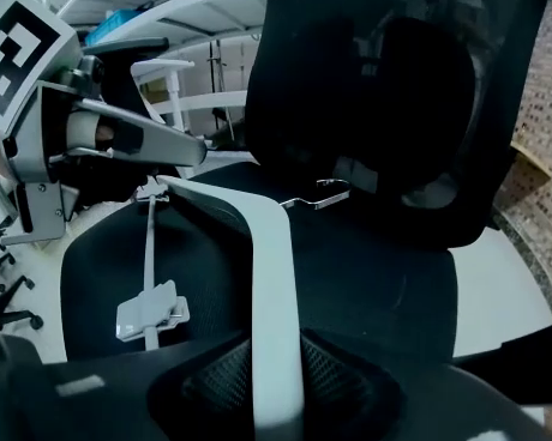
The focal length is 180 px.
Which is the far one, pixel (281,230) or pixel (211,102)?

Pixel (211,102)

Report the depth value at pixel (172,107).

55 cm

Guess how far pixel (234,78) is from the lens.

127 cm

Out of pixel (276,381) and pixel (259,261), which is closer in?

Pixel (276,381)

